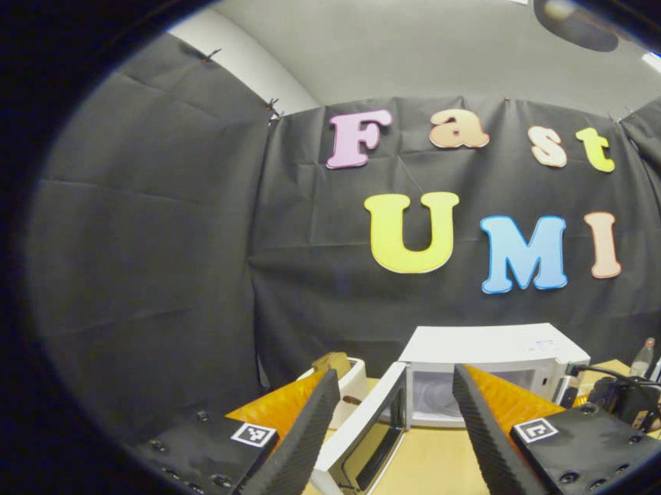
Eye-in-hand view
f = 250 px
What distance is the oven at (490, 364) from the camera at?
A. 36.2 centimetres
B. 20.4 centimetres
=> A
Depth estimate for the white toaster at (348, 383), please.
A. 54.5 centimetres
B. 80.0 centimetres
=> A
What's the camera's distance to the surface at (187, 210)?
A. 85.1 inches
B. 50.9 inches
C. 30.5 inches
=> C
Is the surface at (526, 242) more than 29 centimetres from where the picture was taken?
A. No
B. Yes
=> B
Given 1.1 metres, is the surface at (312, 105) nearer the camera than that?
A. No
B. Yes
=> A
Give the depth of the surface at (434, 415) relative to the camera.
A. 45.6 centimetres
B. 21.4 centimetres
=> A
